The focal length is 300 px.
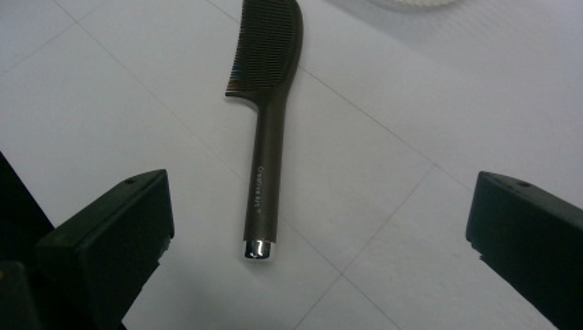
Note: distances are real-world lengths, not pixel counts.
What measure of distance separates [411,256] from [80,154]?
23.6 cm

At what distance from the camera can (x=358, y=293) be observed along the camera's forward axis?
6.77 inches

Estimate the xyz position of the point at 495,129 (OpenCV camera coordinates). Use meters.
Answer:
(0.137, -0.023, 0.199)

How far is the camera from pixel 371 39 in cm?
23.3

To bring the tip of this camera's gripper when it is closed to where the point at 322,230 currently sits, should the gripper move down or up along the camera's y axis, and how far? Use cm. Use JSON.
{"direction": "down", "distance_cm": 3.4}

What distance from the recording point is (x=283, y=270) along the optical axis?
0.587ft

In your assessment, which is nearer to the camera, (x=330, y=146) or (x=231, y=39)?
(x=330, y=146)

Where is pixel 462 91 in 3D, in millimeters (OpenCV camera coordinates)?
(122, -52, 211)

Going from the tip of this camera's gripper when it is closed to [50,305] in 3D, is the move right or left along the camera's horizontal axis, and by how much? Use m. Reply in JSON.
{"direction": "left", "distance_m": 0.053}

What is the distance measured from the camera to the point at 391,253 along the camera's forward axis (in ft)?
0.584

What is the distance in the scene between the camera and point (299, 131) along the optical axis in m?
0.210

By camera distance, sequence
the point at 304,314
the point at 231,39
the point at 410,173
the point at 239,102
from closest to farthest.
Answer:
1. the point at 304,314
2. the point at 410,173
3. the point at 239,102
4. the point at 231,39

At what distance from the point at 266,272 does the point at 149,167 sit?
0.359ft

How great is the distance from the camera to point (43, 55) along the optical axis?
251 millimetres

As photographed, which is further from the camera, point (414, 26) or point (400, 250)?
point (414, 26)

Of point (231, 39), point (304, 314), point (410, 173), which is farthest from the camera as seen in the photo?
point (231, 39)

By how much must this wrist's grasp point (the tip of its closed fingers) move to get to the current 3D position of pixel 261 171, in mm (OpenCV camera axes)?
(-26, -3, 69)

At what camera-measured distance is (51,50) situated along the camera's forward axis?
25.3 centimetres

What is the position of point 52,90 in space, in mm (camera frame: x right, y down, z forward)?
(-191, -60, 238)

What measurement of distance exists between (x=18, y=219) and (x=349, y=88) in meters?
0.249

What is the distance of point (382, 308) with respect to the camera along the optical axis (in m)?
0.168

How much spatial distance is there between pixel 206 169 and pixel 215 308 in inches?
3.44

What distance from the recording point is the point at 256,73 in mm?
222

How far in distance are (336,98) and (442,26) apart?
10.5cm

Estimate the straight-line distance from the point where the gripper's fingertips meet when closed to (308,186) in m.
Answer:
0.084

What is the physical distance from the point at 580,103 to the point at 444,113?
9.0cm
